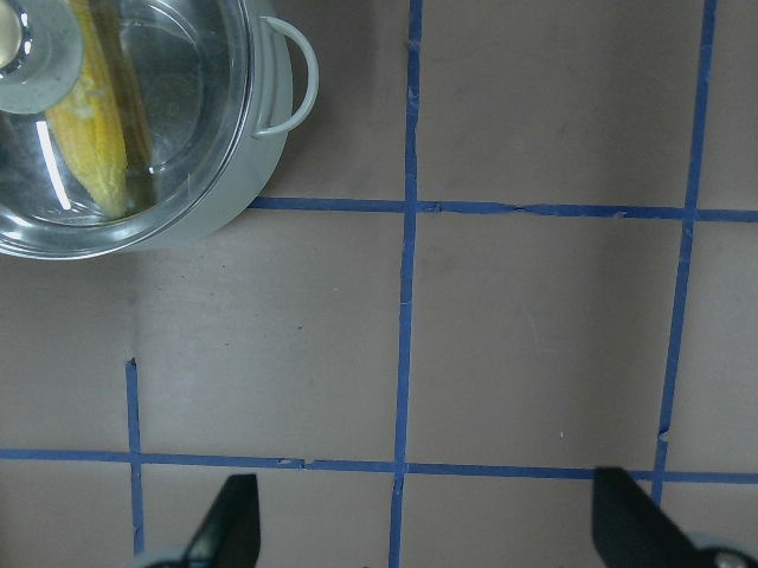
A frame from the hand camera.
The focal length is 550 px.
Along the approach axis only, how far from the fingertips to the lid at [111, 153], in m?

0.244

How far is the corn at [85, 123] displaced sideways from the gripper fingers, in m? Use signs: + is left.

+0.216

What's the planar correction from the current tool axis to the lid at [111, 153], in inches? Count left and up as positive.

+8.0, +4.9

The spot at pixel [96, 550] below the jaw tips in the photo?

yes

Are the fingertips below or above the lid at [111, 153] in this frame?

below

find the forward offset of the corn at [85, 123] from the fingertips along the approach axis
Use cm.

23.3

